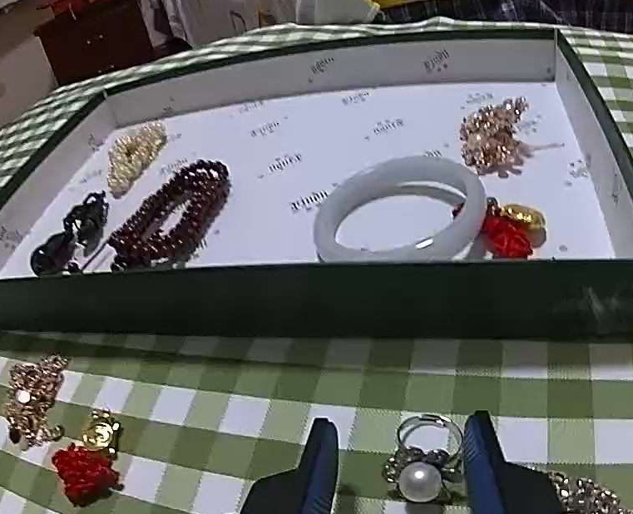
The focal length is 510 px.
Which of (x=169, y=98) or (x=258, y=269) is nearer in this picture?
(x=258, y=269)

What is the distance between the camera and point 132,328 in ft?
0.646

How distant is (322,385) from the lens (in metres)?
0.161

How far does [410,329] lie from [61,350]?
152mm

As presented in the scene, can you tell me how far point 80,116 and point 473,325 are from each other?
0.322m

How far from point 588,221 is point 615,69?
0.170 m

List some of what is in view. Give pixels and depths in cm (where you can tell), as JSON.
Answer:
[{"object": "pearl ring", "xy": [425, 470]}, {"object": "box", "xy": [297, 303], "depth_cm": 16.2}]

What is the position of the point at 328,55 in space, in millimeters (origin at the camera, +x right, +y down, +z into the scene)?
(4, -131, 314)

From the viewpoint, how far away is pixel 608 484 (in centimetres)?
11.1

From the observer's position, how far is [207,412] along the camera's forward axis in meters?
0.163

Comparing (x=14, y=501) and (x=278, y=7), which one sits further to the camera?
(x=278, y=7)

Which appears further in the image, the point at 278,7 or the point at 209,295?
the point at 278,7

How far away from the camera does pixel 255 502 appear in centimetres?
8.6

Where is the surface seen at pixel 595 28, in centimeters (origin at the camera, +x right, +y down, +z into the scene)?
(39.5, -35.3, 62.0)

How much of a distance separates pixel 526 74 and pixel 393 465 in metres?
0.256

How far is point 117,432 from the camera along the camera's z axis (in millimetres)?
164

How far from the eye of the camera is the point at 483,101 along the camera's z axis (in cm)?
27.7

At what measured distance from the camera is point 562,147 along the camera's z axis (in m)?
0.227
